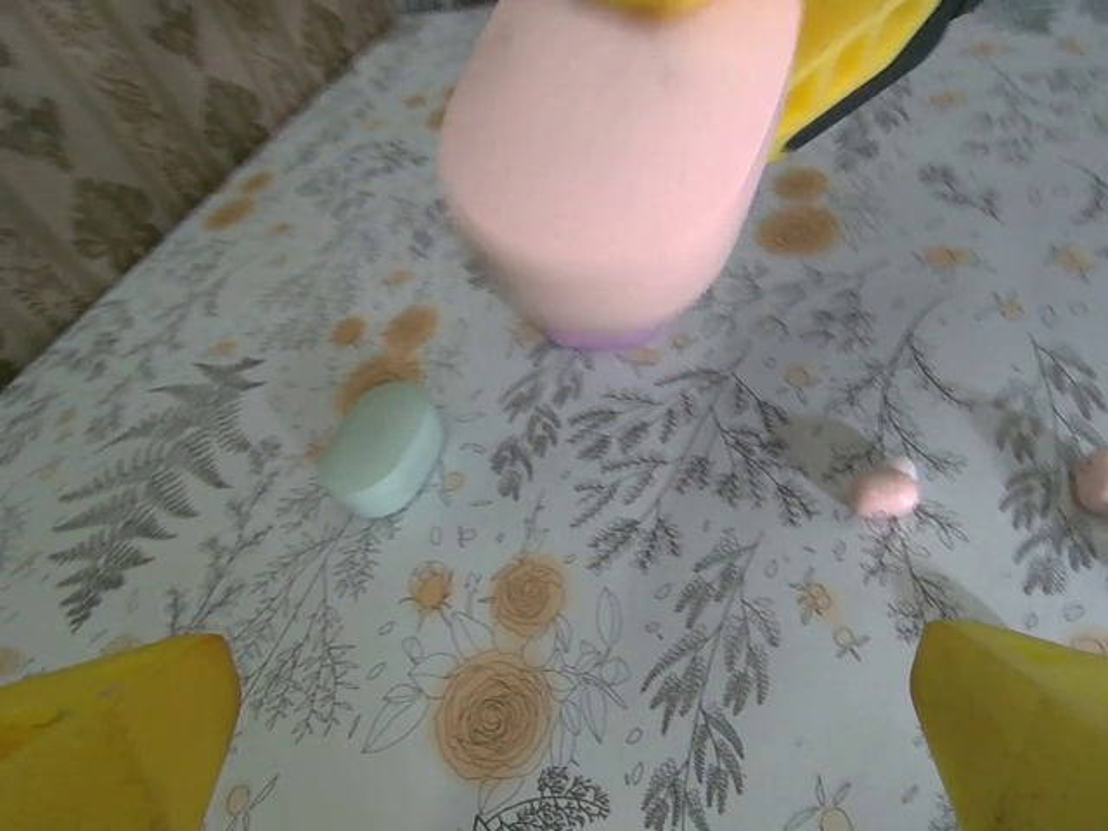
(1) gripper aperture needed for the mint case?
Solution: About 45 mm
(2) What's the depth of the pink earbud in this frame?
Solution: About 220 mm
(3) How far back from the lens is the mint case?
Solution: About 271 mm
